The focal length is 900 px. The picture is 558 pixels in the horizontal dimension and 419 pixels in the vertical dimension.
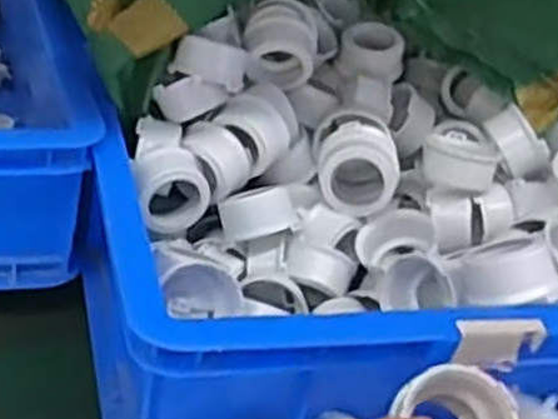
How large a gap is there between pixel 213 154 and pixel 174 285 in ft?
0.338

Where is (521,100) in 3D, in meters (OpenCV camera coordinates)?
(0.174, -0.079, 0.661)

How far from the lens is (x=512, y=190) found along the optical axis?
0.645 m

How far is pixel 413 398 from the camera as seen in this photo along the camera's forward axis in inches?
17.30

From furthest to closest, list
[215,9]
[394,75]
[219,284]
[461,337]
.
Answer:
[394,75] → [215,9] → [219,284] → [461,337]

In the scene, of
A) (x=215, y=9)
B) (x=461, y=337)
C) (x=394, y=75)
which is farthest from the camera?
(x=394, y=75)

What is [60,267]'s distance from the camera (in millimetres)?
590

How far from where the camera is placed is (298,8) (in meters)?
0.651

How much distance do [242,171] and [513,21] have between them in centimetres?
26.4

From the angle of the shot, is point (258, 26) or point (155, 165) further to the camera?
point (258, 26)

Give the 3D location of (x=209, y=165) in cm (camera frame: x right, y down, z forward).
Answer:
(-4.6, -2.9, 59.3)

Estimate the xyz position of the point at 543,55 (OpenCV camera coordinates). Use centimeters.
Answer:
(19.9, -11.6, 68.8)

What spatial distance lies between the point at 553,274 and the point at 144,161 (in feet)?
0.829

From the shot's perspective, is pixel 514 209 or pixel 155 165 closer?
pixel 155 165

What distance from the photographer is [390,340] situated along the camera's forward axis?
470 mm

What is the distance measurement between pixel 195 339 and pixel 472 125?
32.0cm

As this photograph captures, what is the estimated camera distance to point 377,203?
0.612 m

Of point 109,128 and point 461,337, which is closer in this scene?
point 461,337

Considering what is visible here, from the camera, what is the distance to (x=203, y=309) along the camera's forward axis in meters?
0.532

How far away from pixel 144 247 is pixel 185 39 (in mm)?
190

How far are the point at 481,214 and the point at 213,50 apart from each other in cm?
21.6

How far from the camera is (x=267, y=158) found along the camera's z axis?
23.67 inches

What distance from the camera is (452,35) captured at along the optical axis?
0.701 m
